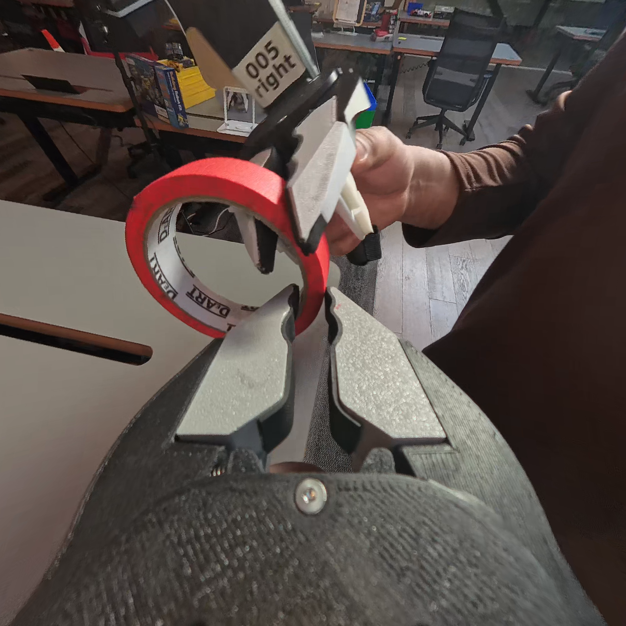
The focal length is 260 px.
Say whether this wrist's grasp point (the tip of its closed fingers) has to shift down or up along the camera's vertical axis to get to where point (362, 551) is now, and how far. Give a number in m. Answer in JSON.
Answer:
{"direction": "down", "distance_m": 0.054}

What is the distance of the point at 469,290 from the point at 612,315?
1.705m

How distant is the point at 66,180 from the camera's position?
6.941 feet

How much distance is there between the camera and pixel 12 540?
161 millimetres

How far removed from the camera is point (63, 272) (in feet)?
0.950

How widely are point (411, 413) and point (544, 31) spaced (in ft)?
27.229

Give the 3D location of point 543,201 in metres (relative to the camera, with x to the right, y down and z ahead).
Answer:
(0.229, -0.111, 0.261)

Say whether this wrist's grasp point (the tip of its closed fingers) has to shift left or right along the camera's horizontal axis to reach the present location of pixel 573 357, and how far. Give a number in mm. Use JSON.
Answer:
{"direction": "right", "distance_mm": 188}

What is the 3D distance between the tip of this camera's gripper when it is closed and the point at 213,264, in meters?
0.200

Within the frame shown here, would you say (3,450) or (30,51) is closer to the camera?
(3,450)

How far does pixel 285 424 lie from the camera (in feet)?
0.250

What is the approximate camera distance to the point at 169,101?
48.38 inches

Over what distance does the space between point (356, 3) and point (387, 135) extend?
4160 mm

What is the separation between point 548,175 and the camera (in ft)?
0.926

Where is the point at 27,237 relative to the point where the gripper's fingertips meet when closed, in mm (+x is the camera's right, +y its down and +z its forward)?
(-346, -77, 166)

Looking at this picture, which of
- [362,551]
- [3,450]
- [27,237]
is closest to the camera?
[362,551]

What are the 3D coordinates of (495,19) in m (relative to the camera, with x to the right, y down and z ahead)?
(1.491, -2.399, 2.146)

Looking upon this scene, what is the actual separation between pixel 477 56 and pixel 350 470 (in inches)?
139.91

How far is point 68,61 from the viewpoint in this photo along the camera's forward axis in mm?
1659

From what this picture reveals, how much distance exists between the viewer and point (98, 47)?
6.117 ft

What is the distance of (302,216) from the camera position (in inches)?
3.80

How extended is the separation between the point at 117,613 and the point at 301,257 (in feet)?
0.340

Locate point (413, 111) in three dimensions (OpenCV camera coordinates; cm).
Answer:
(137.2, -274.6, 357.1)

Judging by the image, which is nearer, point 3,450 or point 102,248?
point 3,450

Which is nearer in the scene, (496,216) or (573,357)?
(573,357)

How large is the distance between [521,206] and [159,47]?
193.4cm

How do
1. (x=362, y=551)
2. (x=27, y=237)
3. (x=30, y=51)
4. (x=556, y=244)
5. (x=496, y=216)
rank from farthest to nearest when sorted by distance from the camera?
1. (x=30, y=51)
2. (x=27, y=237)
3. (x=496, y=216)
4. (x=556, y=244)
5. (x=362, y=551)
